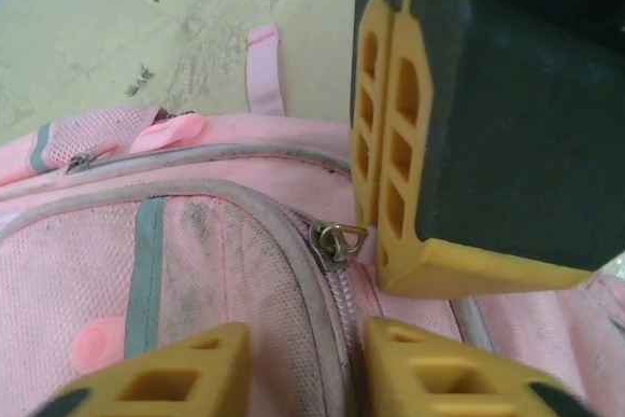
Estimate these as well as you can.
How far forward until the jaws are level with the pink webbing strap at pixel 265,97? Give it in cm. Answer in a sentence.

The axial distance from the jaws to the pink webbing strap at pixel 265,97 is 23.8 cm.

Along the approach axis, how far is the bag at pixel 155,226 ahead of the jaws? Give it in cm. Answer in a sentence.

In the gripper's forward direction, the gap from the tips to the bag at pixel 155,226 measures 2.6 cm.

remaining gripper advance to the metal zip slider at pixel 329,242? Give it in cm. Answer in a sentence.

Along the gripper's pointing direction, the metal zip slider at pixel 329,242 lies ahead of the fingertips by 1.1 cm.

Can you confirm the jaws are lined up with the bag at pixel 155,226 to within 2.3 cm? Reply YES or NO.

NO

To aim at the metal zip slider at pixel 329,242, where should the TCP go, across and up or down? Give it in cm. Answer in a sentence.

Depth aside, aligning with the metal zip slider at pixel 329,242 needs a move of 0.6 cm right and 1.8 cm up.

